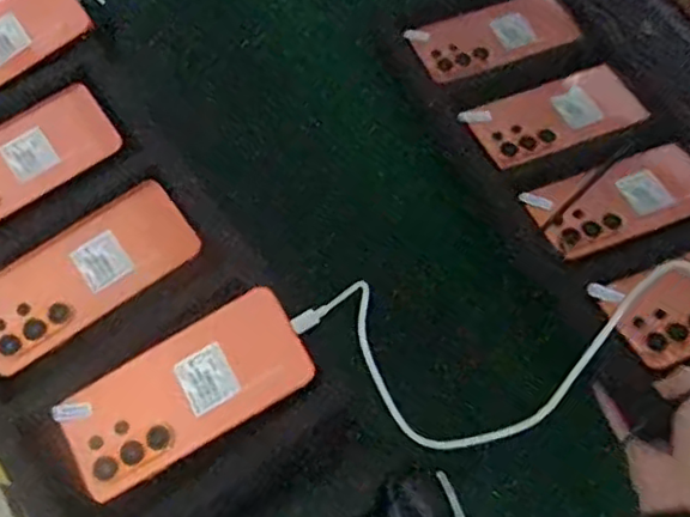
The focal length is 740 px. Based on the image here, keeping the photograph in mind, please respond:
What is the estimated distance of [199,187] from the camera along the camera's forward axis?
56.9 cm

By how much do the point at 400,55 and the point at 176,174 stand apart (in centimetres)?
26.1

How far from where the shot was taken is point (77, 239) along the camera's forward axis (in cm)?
55.7

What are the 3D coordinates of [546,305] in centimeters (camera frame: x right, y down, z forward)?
(15.7, 3.7, 57.0)

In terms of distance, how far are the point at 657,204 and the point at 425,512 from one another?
0.324 m

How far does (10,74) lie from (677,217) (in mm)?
563

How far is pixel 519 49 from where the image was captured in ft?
2.400

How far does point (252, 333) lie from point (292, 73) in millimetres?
239

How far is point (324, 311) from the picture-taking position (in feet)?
1.665

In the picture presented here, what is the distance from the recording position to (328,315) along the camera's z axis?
0.506 m

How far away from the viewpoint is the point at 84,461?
1.609 ft

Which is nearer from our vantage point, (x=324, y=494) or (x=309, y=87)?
(x=324, y=494)

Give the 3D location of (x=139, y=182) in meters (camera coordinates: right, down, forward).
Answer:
(-0.160, -0.059, 0.572)

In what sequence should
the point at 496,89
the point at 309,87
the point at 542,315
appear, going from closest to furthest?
the point at 542,315, the point at 309,87, the point at 496,89

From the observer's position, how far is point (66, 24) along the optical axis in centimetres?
60.2

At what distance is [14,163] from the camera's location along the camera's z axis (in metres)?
0.576

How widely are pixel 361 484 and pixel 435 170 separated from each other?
10.53 inches

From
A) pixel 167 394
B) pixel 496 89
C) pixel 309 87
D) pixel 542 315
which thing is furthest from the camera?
pixel 496 89

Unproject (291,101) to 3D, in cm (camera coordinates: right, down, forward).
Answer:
(-4.5, -13.2, 61.4)

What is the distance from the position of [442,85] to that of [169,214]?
0.301 meters

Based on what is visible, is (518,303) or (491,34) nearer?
(518,303)

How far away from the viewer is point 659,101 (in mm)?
685

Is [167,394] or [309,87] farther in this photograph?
[309,87]
